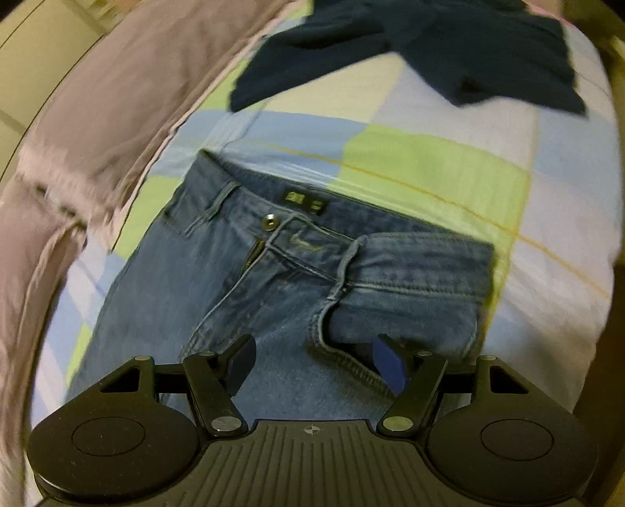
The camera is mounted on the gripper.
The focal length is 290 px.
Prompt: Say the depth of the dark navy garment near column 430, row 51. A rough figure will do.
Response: about 21 centimetres

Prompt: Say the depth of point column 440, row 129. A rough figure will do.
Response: about 21 centimetres

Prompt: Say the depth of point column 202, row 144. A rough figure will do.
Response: about 36 centimetres

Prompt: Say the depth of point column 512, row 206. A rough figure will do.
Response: about 17 centimetres

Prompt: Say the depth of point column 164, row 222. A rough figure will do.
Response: about 33 centimetres

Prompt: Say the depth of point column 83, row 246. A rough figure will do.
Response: about 44 centimetres

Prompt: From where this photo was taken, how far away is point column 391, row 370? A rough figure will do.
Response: about 10 centimetres

